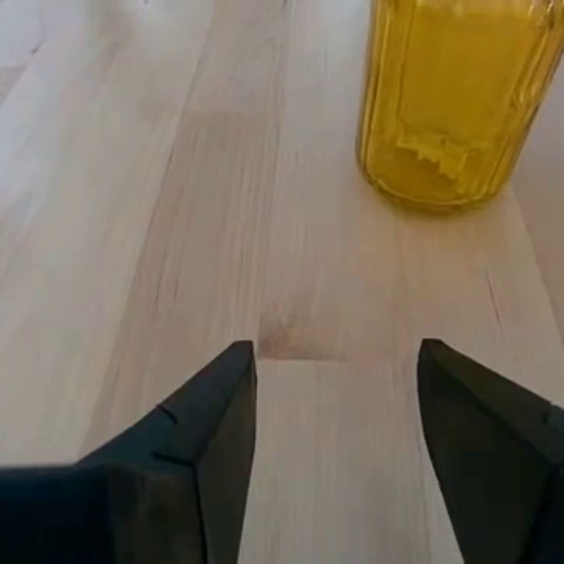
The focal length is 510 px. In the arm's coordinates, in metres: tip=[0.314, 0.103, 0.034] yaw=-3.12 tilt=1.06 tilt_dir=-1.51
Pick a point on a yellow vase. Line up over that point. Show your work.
Yellow vase: at (464, 54)
Where the gripper would land: (336, 444)
Offset right in the picture ≈ 0.043 m
Offset up in the picture ≈ 0.092 m
Picture right, in the arm's axes = (cos(yaw), sin(yaw)) = (cos(-3.12), sin(-3.12)) = (-1.000, -0.022)
Picture up, in the arm's axes = (-sin(yaw), cos(yaw)) = (0.022, -1.000)
Move = offset right × picture right + offset up × picture up = 0.043 × (-1.000, -0.022) + 0.092 × (0.022, -1.000) = (-0.041, -0.093) m
Goal = tip + move = (0.314, 0.103) + (-0.041, -0.093) = (0.273, 0.010) m
Distance to move = √((-0.041)² + (-0.093)²) = 0.102 m
Lined up already (within 0.02 m)? 0.102 ≥ 0.02, so no
